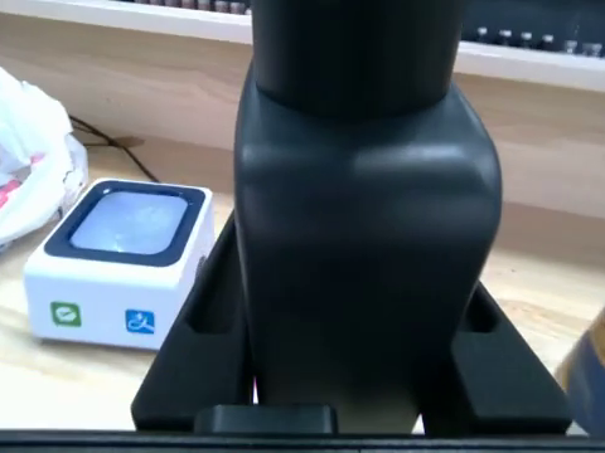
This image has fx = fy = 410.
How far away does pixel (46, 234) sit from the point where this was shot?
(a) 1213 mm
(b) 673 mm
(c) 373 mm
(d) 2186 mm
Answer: c
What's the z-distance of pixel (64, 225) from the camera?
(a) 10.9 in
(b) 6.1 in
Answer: a
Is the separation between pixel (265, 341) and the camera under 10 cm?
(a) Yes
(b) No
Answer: a
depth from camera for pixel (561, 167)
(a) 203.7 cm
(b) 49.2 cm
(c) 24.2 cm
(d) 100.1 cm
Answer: b
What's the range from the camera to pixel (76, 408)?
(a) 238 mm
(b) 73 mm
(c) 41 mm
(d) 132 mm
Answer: a
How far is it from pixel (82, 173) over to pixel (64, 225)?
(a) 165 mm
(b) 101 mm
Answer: a
